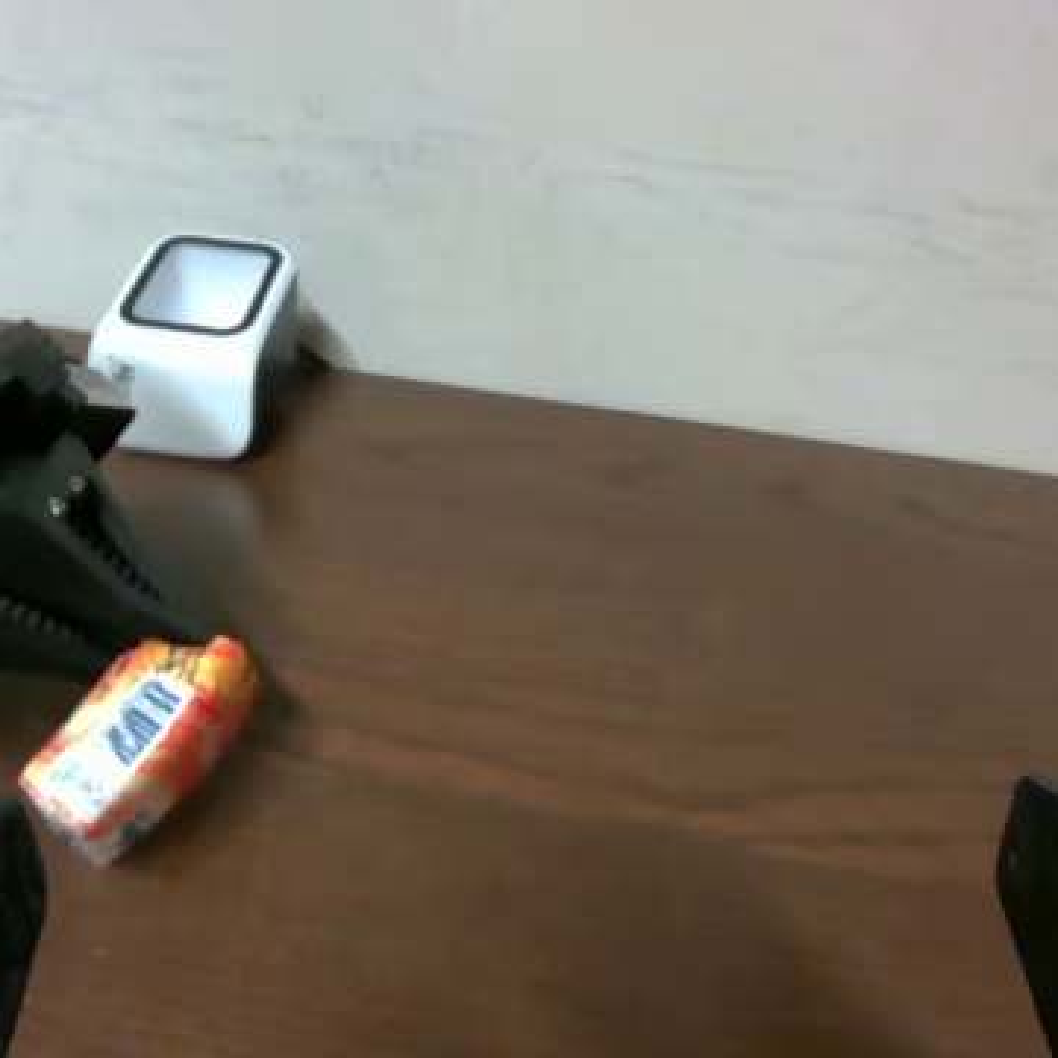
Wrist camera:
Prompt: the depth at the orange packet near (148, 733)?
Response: Looks like 10.2 inches.

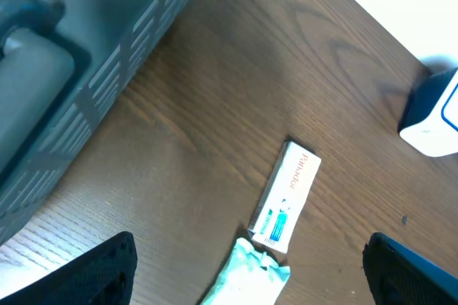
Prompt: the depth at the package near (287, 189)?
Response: Looks like 13.9 inches.

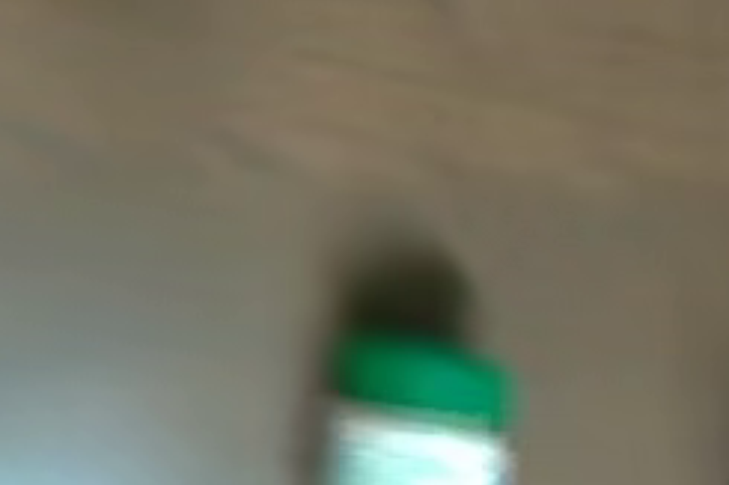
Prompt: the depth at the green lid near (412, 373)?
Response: Looks like 13.9 inches.

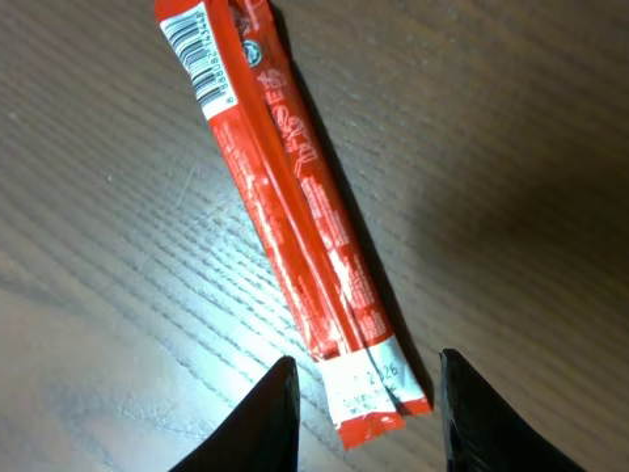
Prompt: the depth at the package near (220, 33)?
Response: Looks like 4.9 inches.

